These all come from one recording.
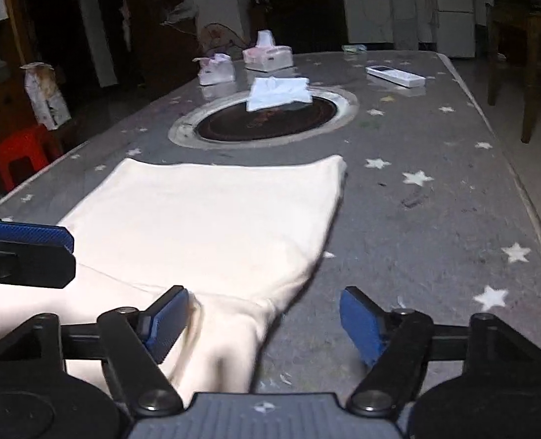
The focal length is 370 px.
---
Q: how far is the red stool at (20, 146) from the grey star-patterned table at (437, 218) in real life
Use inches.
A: ~83.3 inches
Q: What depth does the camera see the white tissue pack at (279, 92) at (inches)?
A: ~26.2 inches
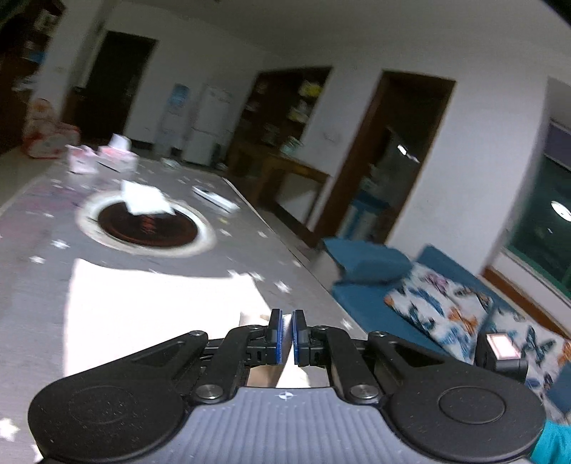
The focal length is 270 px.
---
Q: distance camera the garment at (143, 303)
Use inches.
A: ~11.5 inches
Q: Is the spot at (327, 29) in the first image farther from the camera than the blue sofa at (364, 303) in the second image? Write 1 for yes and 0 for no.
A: 1
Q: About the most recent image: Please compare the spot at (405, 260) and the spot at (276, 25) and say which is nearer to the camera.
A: the spot at (405, 260)
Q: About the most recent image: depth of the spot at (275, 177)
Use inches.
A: ~132.1 inches
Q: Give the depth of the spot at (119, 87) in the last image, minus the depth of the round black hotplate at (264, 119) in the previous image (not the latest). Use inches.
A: 102.5 inches
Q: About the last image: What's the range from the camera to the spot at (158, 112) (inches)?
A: ~149.8 inches
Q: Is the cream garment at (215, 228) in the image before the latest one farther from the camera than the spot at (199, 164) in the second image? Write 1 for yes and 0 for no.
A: 0
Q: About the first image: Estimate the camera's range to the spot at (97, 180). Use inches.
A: ~18.1 inches
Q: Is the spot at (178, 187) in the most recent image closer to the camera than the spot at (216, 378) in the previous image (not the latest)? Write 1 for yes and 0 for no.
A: 0
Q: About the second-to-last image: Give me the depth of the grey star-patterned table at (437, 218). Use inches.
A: ~11.2 inches
